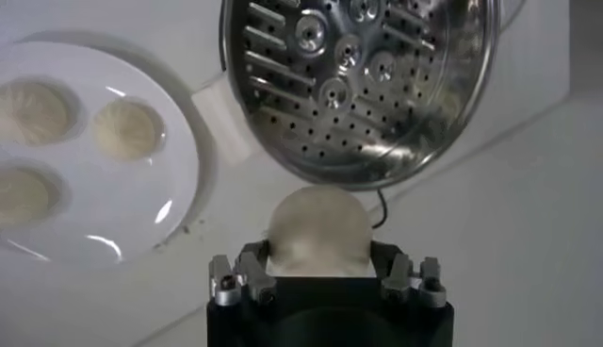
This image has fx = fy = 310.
The baozi at (318, 231) sits 23 cm from the camera.
The depth of the spot at pixel (570, 64) is 68 cm.
The spot at pixel (138, 143) appears at a camera distance of 44 cm.
The spot at pixel (141, 119) lies at roughly 44 cm from the camera.
The estimated depth of the spot at pixel (293, 136) from the camera is 38 cm.
The spot at pixel (329, 136) has a depth from the camera of 39 cm.
The depth of the spot at pixel (24, 179) is 42 cm.
